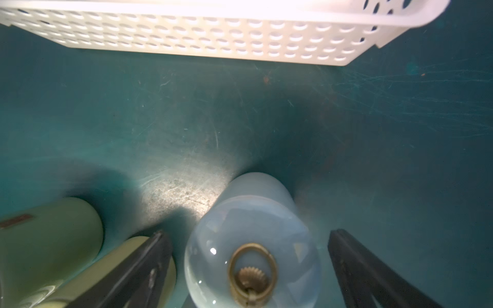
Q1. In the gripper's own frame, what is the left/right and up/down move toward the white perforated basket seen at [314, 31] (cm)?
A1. 4.9 cm right, 10.2 cm up

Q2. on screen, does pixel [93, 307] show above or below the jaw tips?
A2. below

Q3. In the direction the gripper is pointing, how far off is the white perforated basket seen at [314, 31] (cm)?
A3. 8.7 cm

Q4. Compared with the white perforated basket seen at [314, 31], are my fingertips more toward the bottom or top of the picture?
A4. bottom

